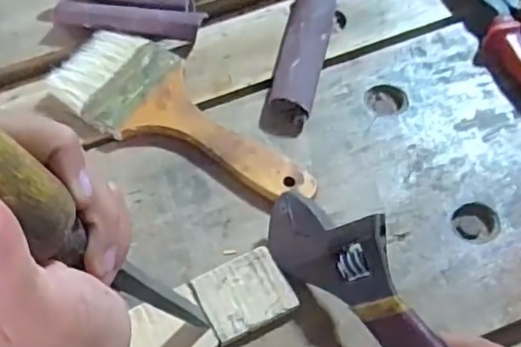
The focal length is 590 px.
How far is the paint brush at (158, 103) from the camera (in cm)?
37.7
